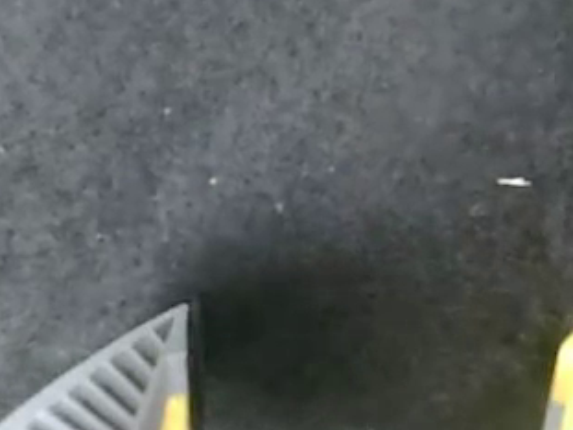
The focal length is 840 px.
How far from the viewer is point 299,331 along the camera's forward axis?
4.82 inches

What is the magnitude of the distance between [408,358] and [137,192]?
0.05 metres

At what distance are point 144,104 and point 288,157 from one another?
2.0 cm

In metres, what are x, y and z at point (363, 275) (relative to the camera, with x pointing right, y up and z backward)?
(0.011, -0.009, -0.120)

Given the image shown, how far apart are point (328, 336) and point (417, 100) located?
0.04 meters

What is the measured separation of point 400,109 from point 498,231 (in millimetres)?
23

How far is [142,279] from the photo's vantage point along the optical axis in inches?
4.62

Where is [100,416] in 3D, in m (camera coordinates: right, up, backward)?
(-0.022, -0.024, -0.099)

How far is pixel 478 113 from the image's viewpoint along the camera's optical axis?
0.365 feet

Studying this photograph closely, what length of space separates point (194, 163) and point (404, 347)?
4.2 cm

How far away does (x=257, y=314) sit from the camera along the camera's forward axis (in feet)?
0.40

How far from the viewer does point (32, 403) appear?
0.10 m

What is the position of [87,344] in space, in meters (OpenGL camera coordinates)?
(-0.029, -0.019, -0.121)

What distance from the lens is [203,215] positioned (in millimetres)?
114

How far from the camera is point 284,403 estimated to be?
127 millimetres

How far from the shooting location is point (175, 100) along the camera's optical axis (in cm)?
10.7

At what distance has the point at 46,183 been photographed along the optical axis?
0.11 meters
